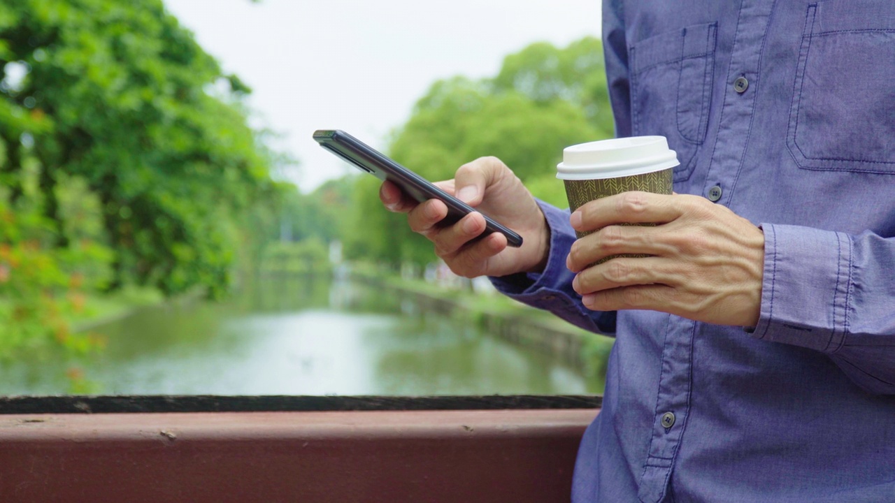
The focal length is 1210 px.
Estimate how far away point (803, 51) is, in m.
0.87
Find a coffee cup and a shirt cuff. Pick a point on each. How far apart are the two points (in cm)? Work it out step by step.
Coffee cup: pixel (616, 169), depth ~ 78.7 cm
Shirt cuff: pixel (805, 287), depth ~ 78.6 cm
Difference across the image ~ 14.4 cm
Depth difference = 78.7 - 78.6 = 0.1 cm
Straight-line distance = sqrt(difference across the image**2 + depth difference**2) = sqrt(14.4**2 + 0.1**2) = 14.4 cm
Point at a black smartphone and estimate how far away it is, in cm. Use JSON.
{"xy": [402, 179], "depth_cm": 91.8}
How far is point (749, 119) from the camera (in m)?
0.90
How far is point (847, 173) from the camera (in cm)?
84.2
